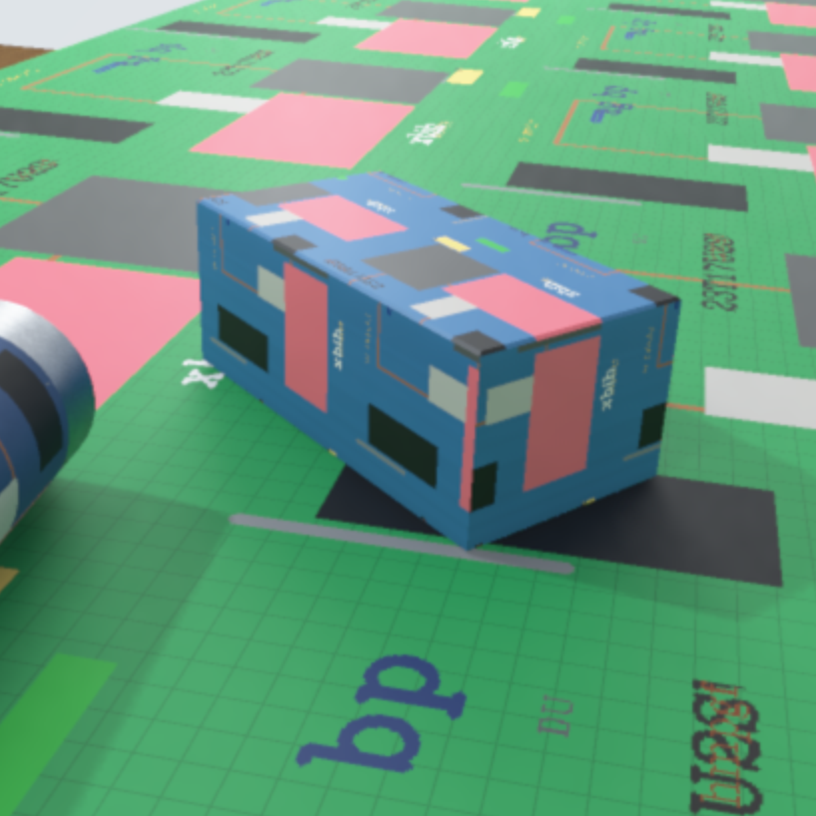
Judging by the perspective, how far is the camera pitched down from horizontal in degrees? 27 deg
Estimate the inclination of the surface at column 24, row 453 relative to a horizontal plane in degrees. 80 deg
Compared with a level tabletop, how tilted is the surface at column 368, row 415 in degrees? 90 deg
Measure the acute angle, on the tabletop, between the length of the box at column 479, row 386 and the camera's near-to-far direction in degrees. 38 deg
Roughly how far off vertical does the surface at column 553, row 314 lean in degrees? 90 deg
